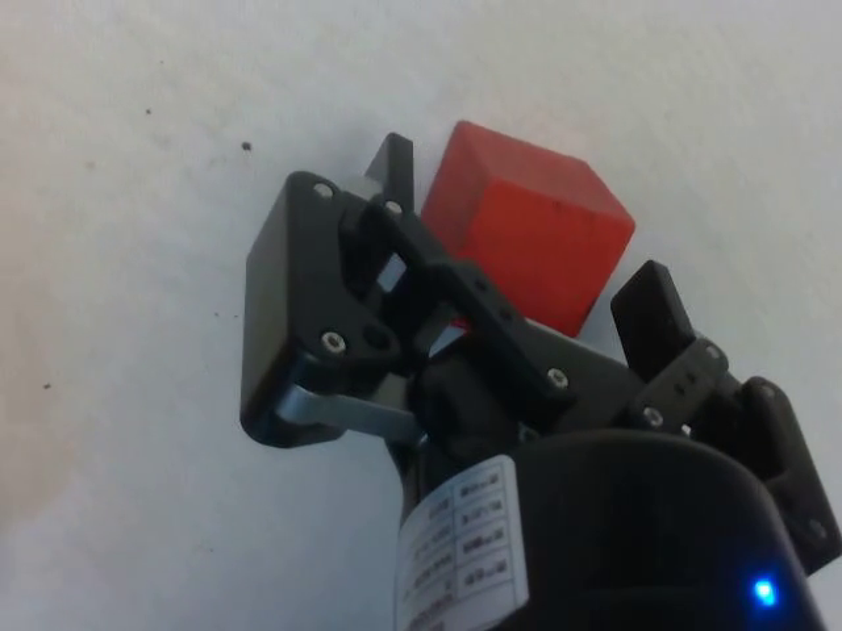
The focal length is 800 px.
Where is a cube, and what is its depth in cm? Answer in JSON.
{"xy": [526, 237], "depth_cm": 22.6}
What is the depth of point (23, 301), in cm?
27.1
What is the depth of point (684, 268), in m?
0.31
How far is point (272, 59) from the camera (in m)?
0.24
